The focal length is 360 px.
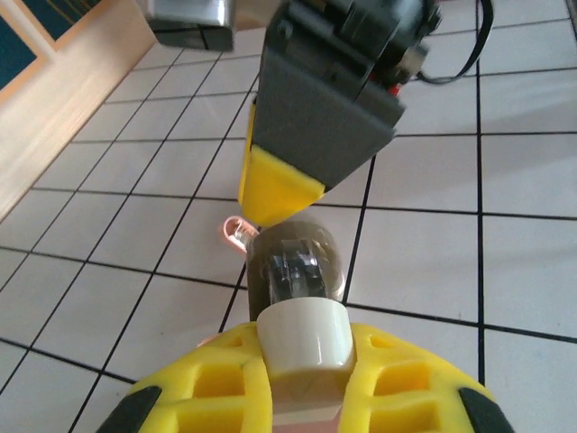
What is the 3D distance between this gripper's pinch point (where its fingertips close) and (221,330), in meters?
0.230

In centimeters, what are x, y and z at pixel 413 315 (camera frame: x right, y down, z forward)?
(9.7, 7.4, 27.1)

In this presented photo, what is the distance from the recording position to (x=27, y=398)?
0.321 m

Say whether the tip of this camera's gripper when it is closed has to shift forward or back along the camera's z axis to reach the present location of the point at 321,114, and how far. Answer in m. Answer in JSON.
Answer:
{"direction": "forward", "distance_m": 0.040}

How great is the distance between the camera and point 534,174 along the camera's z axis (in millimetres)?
313

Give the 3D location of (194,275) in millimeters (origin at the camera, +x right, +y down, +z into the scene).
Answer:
(-91, 56, 351)

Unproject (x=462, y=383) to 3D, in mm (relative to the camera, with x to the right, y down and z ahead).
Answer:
(32, 30, 63)

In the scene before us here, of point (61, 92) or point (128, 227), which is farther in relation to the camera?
point (61, 92)

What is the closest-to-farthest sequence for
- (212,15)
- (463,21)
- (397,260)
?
(212,15) → (397,260) → (463,21)

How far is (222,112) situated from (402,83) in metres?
0.392

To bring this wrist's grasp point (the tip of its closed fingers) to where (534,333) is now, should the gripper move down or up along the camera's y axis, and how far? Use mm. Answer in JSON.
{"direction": "down", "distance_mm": 44}

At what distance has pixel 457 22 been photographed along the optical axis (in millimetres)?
483

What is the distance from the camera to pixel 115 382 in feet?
1.002

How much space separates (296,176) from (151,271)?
0.283 meters

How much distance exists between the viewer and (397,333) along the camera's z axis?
0.266 metres

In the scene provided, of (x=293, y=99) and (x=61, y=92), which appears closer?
(x=293, y=99)

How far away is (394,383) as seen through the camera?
0.066 meters

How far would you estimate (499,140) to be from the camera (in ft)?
1.134

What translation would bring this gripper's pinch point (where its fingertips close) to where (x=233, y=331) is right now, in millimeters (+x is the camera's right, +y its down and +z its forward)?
(-14, -7, -7)

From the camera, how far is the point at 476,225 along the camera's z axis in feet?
0.981

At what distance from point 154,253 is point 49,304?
0.418ft

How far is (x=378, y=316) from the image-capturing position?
0.911 ft

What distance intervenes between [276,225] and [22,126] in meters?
0.594

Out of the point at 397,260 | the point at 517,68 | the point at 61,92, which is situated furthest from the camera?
the point at 61,92

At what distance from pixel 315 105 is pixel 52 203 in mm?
495

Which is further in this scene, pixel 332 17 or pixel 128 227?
pixel 128 227
